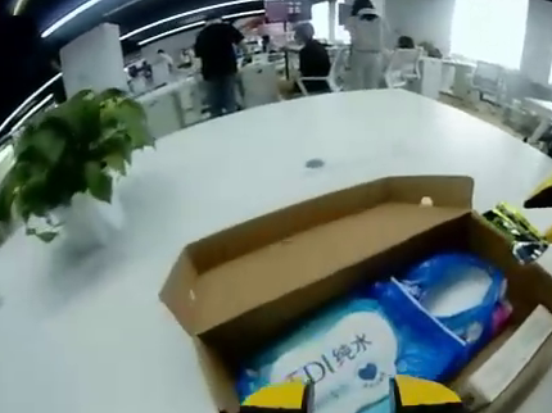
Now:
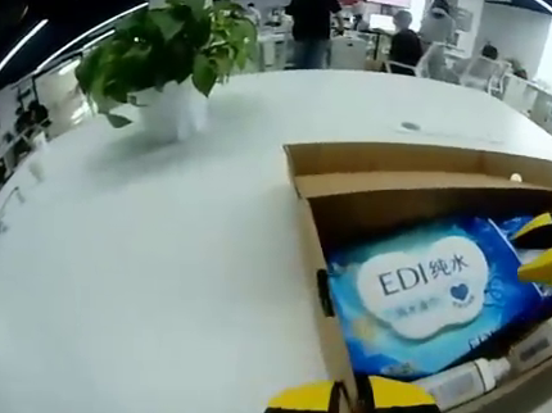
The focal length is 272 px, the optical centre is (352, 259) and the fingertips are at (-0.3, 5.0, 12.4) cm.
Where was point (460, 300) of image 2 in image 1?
[370, 380]
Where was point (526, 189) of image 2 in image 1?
[431, 227]
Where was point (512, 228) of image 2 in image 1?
[424, 276]
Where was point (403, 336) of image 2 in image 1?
out of view
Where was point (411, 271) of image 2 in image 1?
[316, 364]
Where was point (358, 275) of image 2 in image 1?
[271, 376]
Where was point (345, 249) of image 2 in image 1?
[254, 355]
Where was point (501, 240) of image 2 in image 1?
[406, 300]
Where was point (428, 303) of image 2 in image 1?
[338, 391]
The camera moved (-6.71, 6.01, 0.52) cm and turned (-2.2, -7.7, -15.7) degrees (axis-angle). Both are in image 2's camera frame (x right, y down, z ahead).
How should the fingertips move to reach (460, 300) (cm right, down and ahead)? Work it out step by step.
Match in image 1: (370, 380)
Lens distortion: too large to triangulate
Depth ≈ 19.6 cm
Right of the camera ≈ 8.3 cm
Down from the camera ≈ 3.2 cm
Offset = (right, down, depth) - fingertips = (8.3, 3.2, 19.6) - (-0.3, 5.0, 12.4) = (8.6, -1.8, 7.2) cm
If I closed now, would that point be between the fingertips? no
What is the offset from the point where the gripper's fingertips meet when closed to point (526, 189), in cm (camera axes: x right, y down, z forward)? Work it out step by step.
Match in image 1: (431, 227)
Lens distortion: too large to triangulate
Depth ≈ 23.3 cm
Right of the camera ≈ 18.1 cm
Down from the camera ≈ -7.3 cm
Offset = (right, down, depth) - fingertips = (18.1, -7.3, 23.3) - (-0.3, 5.0, 12.4) = (18.4, -12.3, 10.9) cm
If I closed now, would that point be between the fingertips? no
